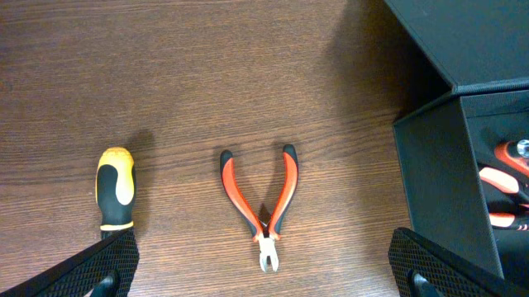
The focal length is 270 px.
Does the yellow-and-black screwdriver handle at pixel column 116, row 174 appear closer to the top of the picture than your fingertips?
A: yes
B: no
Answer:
A: yes
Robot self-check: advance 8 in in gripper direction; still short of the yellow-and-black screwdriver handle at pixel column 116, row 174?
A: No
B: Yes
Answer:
A: No
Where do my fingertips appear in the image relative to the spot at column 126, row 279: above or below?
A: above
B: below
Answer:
A: above
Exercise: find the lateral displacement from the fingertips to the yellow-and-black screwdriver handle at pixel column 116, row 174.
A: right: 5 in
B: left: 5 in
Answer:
B: left: 5 in
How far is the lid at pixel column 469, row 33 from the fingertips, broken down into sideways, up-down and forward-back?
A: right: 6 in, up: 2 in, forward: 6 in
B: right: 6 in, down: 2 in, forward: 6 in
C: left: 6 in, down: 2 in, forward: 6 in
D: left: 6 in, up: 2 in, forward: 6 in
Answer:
A: right: 6 in, up: 2 in, forward: 6 in
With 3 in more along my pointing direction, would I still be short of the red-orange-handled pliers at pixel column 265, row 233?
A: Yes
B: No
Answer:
A: Yes
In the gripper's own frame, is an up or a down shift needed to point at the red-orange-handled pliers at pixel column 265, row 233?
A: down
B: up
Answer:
A: down
